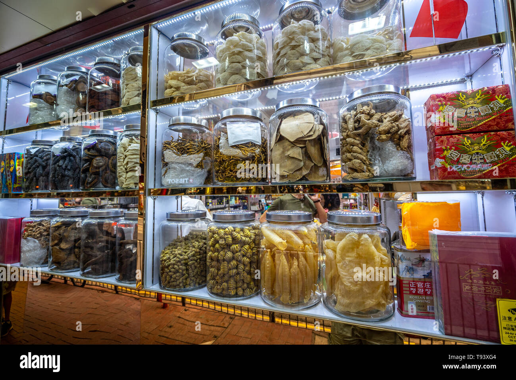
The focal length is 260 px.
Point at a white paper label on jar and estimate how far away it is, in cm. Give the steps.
Location: (243, 132)
Edge pixels: (227, 132), (261, 133)
Span in the image = sqrt((261 - 227)**2 + (133 - 132)**2) = 34 px
Physical span ~ 10.7 cm
Depth = focal length * physical span / span in the image = 260 * 10.7 / 34 = 81.8 cm
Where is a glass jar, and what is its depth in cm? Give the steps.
Location: (358, 266)
Edge pixels: (350, 210), (365, 319)
Span in the image = sqrt((365 - 350)**2 + (319 - 210)**2) = 110 px
Physical span ~ 29.7 cm
Depth = focal length * physical span / span in the image = 260 * 29.7 / 110 = 70.2 cm
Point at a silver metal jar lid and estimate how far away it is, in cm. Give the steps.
Location: (373, 91)
Edge pixels: (345, 96), (400, 88)
Span in the image = sqrt((400 - 345)**2 + (96 - 88)**2) = 56 px
Physical span ~ 15.6 cm
Depth = focal length * physical span / span in the image = 260 * 15.6 / 56 = 72.4 cm
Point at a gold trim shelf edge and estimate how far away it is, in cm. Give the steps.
Location: (341, 68)
Edge pixels: (151, 104), (504, 37)
Span in the image = sqrt((504 - 151)**2 + (104 - 37)**2) = 359 px
Physical span ~ 101.4 cm
Depth = focal length * physical span / span in the image = 260 * 101.4 / 359 = 73.4 cm
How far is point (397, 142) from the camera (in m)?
0.687
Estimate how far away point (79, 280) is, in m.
1.045
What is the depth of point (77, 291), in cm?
105.4
